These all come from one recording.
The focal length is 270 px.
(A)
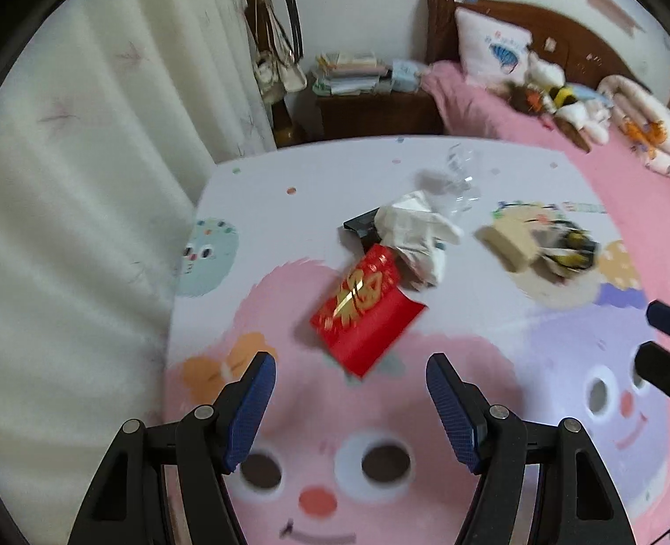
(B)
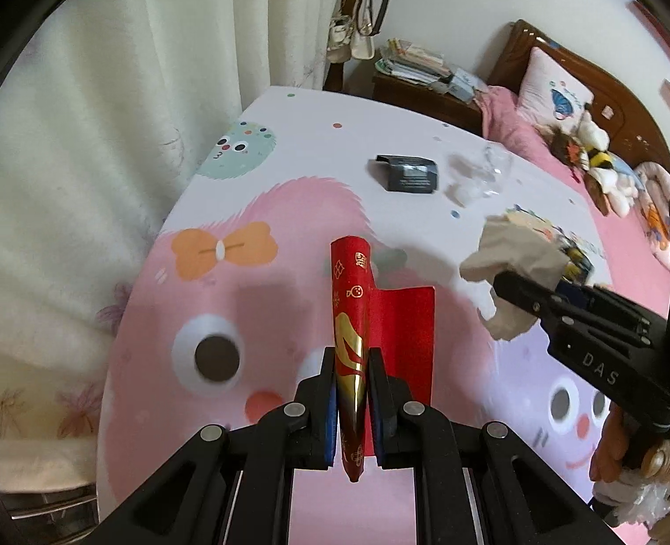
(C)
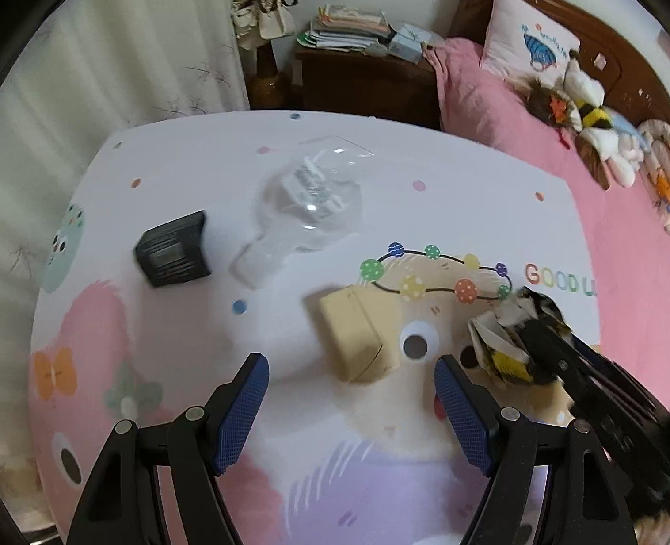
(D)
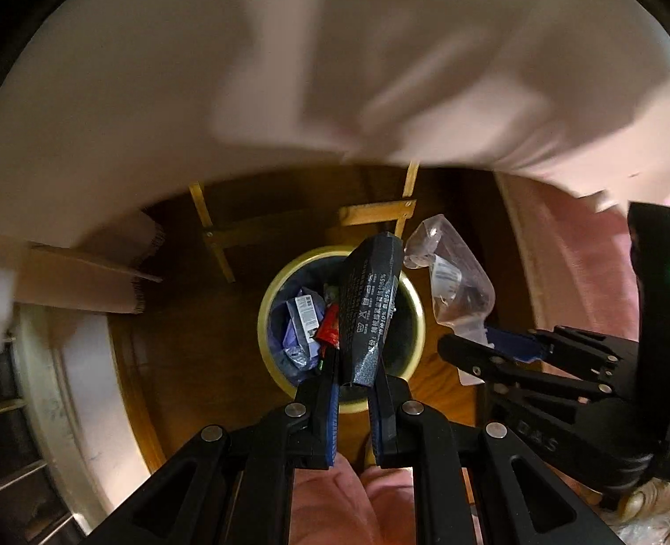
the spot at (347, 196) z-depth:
73.5cm
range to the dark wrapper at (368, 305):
11.1cm
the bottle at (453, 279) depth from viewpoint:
20.2cm
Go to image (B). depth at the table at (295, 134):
36.2cm
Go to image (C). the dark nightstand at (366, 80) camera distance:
78.2cm
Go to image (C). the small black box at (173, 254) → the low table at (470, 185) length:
28.2cm
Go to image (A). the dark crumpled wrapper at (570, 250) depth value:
24.0cm
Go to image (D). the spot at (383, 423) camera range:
7.1cm
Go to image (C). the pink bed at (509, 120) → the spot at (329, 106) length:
66.0cm
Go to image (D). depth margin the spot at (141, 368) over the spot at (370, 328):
44.5cm
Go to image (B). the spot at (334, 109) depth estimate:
40.3cm
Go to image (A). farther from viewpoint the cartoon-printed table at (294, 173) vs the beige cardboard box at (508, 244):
the cartoon-printed table
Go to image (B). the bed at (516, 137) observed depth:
75.0cm
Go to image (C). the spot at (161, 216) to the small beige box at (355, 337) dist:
21.9cm
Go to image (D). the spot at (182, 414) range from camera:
54.9cm
